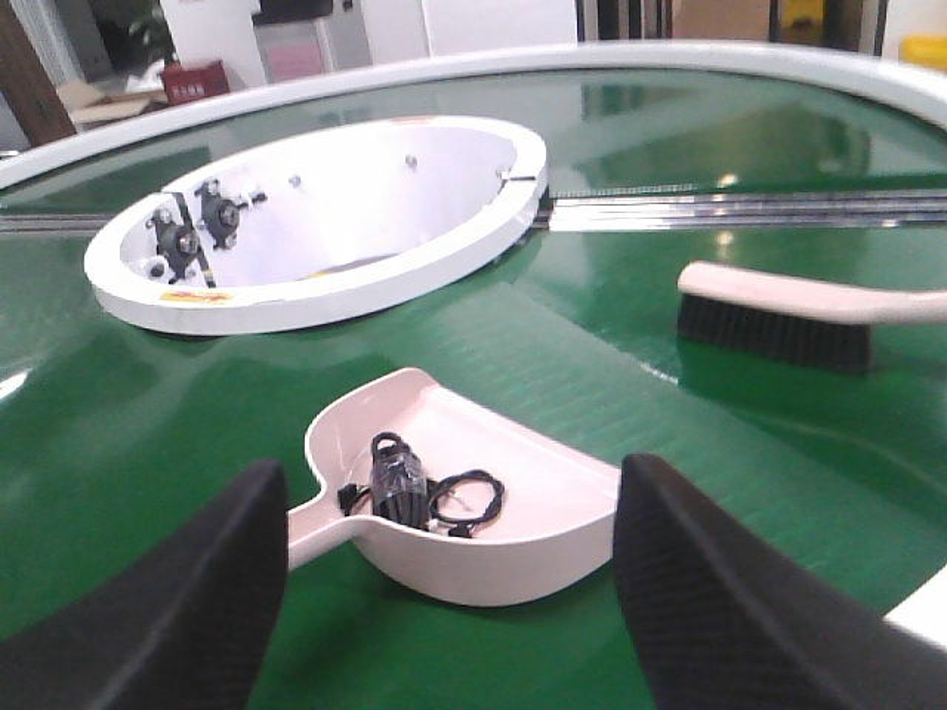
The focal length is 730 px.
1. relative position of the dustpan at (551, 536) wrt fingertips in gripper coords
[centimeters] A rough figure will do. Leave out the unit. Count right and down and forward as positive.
5, 17, 21
